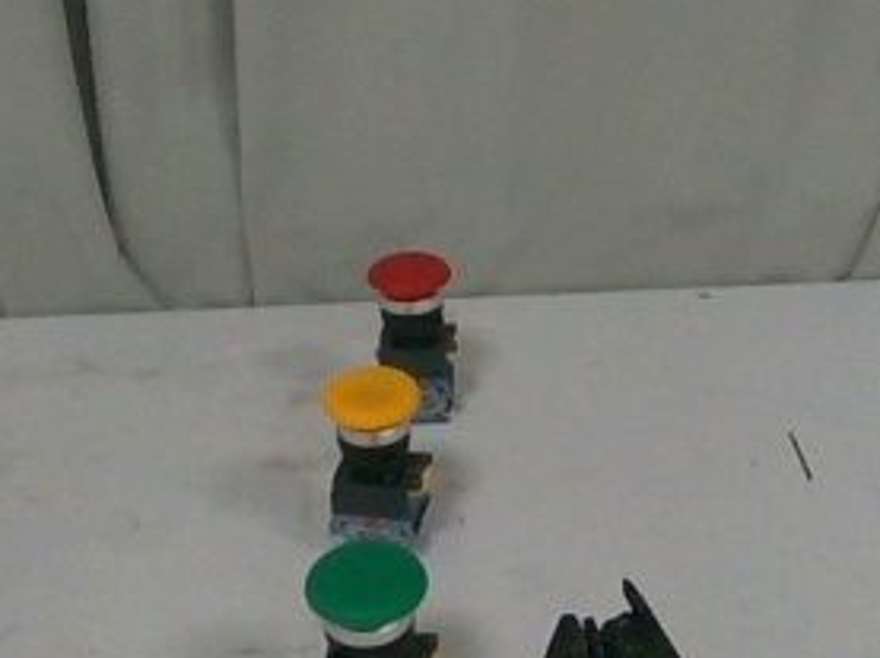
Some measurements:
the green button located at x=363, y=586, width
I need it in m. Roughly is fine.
Around 0.04 metres.
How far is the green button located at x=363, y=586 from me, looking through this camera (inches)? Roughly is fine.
Around 15 inches.
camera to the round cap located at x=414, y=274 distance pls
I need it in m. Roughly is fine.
Around 0.57 metres.
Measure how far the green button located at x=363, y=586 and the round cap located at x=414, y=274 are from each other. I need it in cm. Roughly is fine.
Around 21 centimetres.
